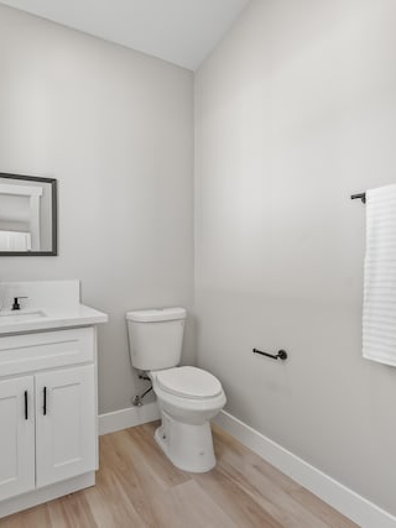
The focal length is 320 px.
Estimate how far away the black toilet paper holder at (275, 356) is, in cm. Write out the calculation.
Edge pixels: (252, 352), (287, 354)
True span ≈ 19.3 cm
Span in the image = sqrt((287 - 252)^2 + (354 - 352)^2) = 35 px
Depth = focal length * true span / span in the image = 320 * 19.3 / 35 = 176.5 cm
